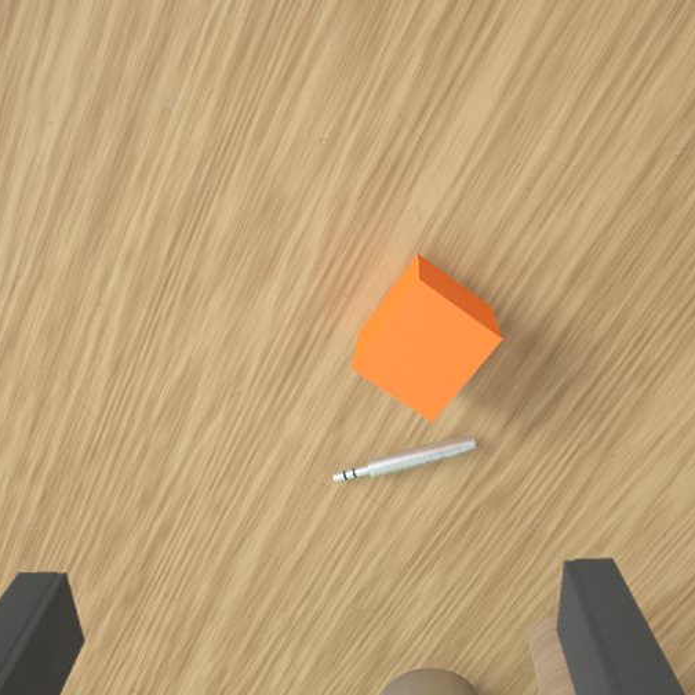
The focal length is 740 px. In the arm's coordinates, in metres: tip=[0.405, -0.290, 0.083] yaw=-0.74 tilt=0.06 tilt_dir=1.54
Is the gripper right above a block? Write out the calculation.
Block: pixel (425, 339)
Where the gripper would land: (368, 296)
Offset right in the image ≈ 0.017 m
Offset up in the image ≈ -0.004 m
Image right, in the arm's axes = (cos(yaw), sin(yaw)) = (cos(-0.74), sin(-0.74)) = (0.738, -0.674)
Image up, in the arm's axes = (-sin(yaw), cos(yaw)) = (0.674, 0.738)
Move = offset right * image right + offset up * image up = 0.017 * (0.738, -0.674) + (-0.004) * (0.674, 0.738) = (0.010, -0.014) m
New position = tip + move = (0.405, -0.290) + (0.010, -0.014) = (0.415, -0.304) m
Length of the move = sqrt(0.010^2 + (-0.014)^2) = 0.017 m
Lined up (within 0.02 m)? 0.017 < 0.02, so yes
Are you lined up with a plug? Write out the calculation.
Plug: pixel (410, 458)
Where the gripper would land: (368, 296)
Offset right in the image ≈ 0.013 m
Offset up in the image ≈ -0.057 m
Image right, in the arm's axes = (cos(yaw), sin(yaw)) = (cos(-0.74), sin(-0.74)) = (0.738, -0.674)
Image up, in the arm's axes = (-sin(yaw), cos(yaw)) = (0.674, 0.738)
Move = offset right * image right + offset up * image up = 0.013 * (0.738, -0.674) + (-0.057) * (0.674, 0.738) = (-0.029, -0.051) m
New position = tip + move = (0.405, -0.290) + (-0.029, -0.051) = (0.376, -0.341) m
Length of the move = sqrt((-0.029)^2 + (-0.051)^2) = 0.059 m
Lined up (within 0.02 m)? 0.059 >= 0.02, so no
